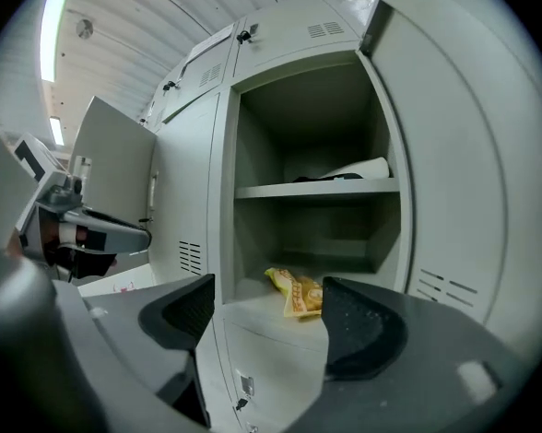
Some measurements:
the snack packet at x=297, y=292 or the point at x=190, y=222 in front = snack packet at x=297, y=292
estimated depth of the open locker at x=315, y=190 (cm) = 20
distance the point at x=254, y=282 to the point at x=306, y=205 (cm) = 33
